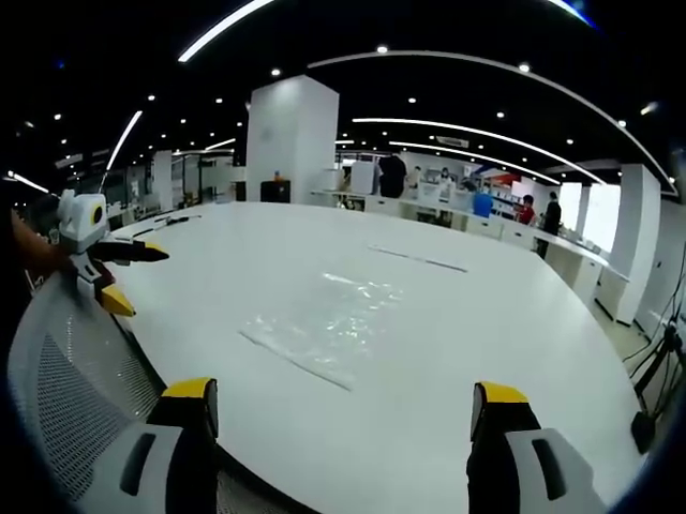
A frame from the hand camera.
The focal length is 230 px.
The z-distance from the camera to the surface at (202, 147) is 4.79m.
The estimated depth of the surface at (513, 163) from the camera is 4.14m.
The depth of the surface at (398, 382) is 0.22m.
The distance between the lens and the surface at (414, 443) is 0.15m.
Of the pair the surface at (310, 233) and the surface at (292, 95), the one farther out is the surface at (292, 95).
The 3D distance between the surface at (414, 443) and the surface at (268, 208) comes to 1.39m.
Relative to the camera, the surface at (268, 208) sits at a depth of 1.31m.
